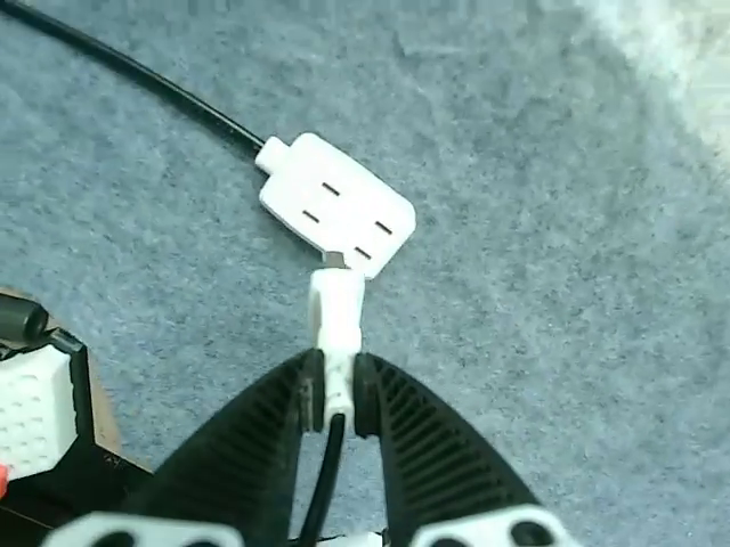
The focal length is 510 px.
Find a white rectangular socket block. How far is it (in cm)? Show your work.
Location: (321, 193)
Endpoints: (261, 148), (397, 250)
Size in pixels = √((397 − 261)² + (250 − 148)²) = 170 px
Actual size ≈ 5.6 cm
Depth = focal length × actual size ÷ size in pixels = 510 × 5.6 ÷ 170 = 16.8 cm
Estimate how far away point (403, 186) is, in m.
0.186
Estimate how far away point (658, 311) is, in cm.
20.4
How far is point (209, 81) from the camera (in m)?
0.171
